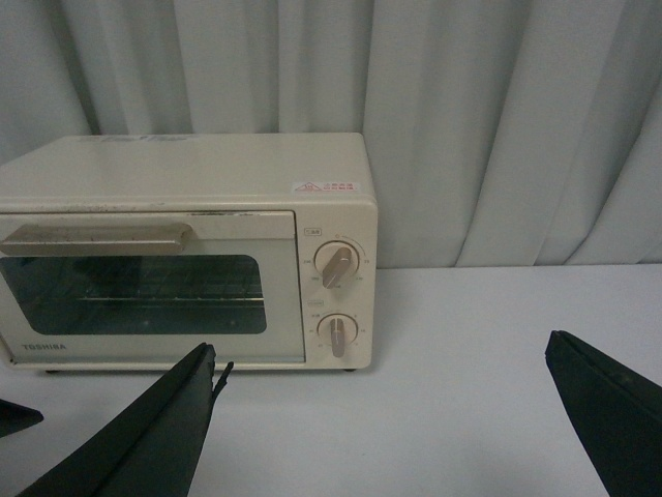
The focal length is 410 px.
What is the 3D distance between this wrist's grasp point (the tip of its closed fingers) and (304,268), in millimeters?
240

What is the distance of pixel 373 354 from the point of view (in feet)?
1.51

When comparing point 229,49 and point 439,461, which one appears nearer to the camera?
point 439,461

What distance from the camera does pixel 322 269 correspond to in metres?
0.34

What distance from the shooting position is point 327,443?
365 millimetres

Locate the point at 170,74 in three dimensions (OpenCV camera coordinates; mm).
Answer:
(-182, -202, 461)

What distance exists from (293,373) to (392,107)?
1.023ft

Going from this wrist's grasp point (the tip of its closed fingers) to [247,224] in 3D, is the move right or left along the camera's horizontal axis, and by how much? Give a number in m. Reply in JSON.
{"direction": "left", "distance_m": 0.072}

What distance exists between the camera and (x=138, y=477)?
0.07 m

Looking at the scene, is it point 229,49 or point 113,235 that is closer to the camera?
point 113,235

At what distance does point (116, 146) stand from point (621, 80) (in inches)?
22.00

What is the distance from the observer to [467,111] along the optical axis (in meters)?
0.48

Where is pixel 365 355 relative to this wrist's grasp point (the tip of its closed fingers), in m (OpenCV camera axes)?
(0.025, 0.075, 0.294)

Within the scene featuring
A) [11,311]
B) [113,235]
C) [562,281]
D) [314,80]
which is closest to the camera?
[113,235]

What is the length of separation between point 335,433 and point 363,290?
13.7cm

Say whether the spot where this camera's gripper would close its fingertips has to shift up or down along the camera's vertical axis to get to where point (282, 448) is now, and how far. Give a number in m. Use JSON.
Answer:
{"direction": "down", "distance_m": 0.149}

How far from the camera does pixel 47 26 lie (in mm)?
434

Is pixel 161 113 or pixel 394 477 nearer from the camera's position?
pixel 394 477

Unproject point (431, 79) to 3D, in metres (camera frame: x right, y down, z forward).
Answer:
(0.111, -0.192, 0.452)

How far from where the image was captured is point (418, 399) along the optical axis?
1.332ft

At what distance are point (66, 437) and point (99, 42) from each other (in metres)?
0.41

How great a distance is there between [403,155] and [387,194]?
0.181 ft

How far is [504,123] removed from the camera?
463mm

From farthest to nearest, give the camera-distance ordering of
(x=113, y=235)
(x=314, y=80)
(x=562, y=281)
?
1. (x=562, y=281)
2. (x=314, y=80)
3. (x=113, y=235)

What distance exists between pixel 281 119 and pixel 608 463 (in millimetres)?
454

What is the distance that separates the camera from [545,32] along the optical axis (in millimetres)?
404

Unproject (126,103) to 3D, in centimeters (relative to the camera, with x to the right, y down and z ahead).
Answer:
(-23.0, -16.9, 46.0)
